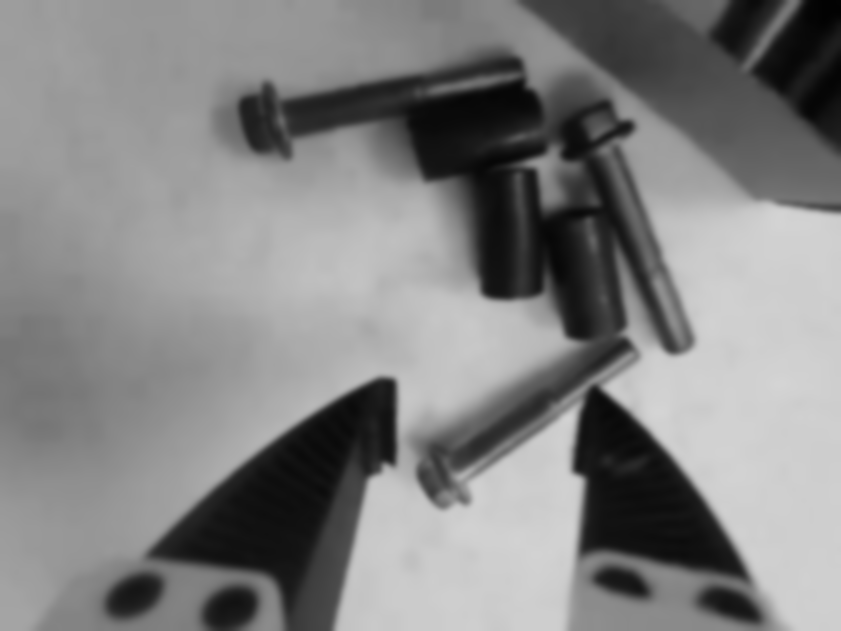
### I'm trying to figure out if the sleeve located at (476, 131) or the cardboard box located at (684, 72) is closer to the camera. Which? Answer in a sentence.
The closer one is the cardboard box.

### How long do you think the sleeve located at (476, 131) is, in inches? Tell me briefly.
around 1.3 inches

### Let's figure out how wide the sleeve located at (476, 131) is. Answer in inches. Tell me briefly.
The sleeve located at (476, 131): about 0.8 inches.

